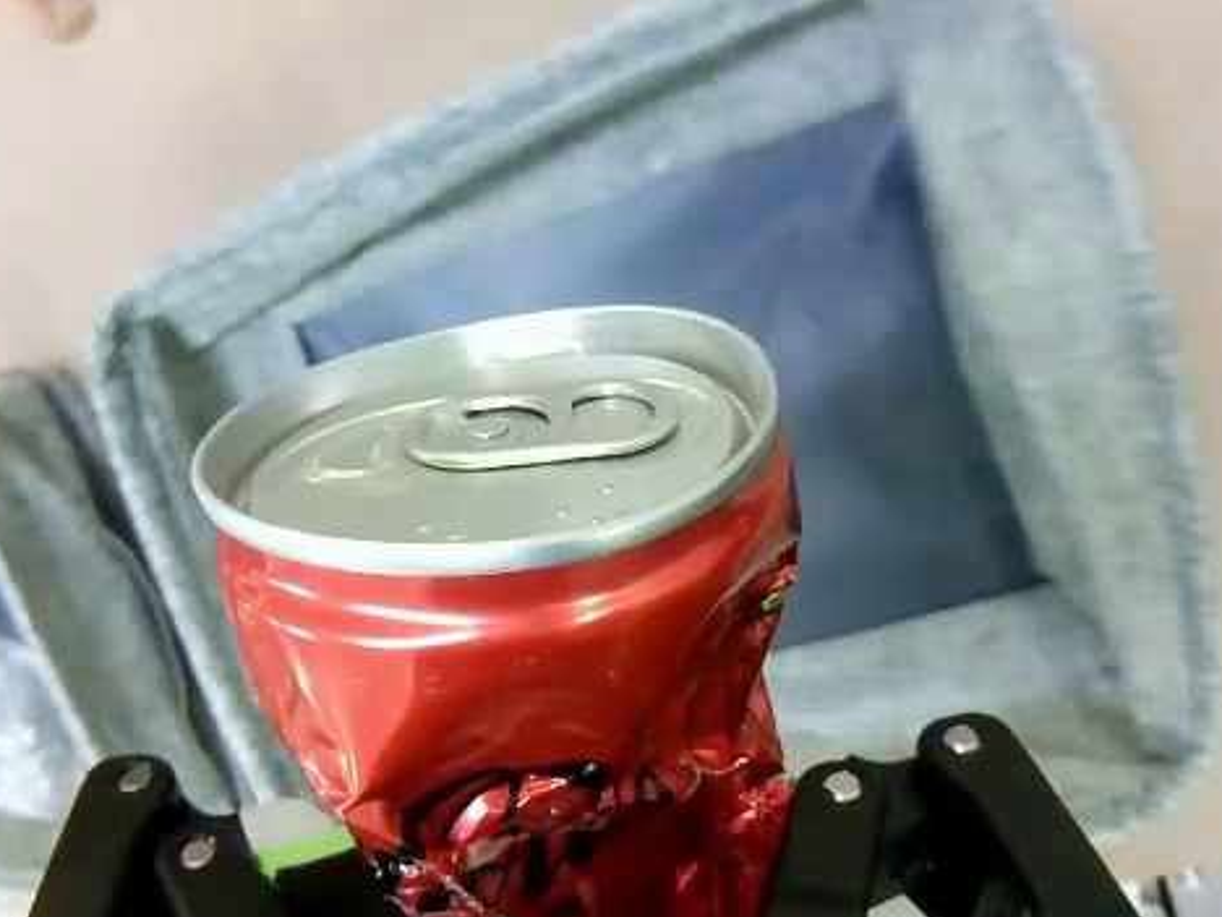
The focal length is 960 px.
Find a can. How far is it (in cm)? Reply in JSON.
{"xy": [513, 534], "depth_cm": 9.9}
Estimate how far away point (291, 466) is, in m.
0.126
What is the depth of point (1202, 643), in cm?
18.3
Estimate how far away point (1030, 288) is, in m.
0.195
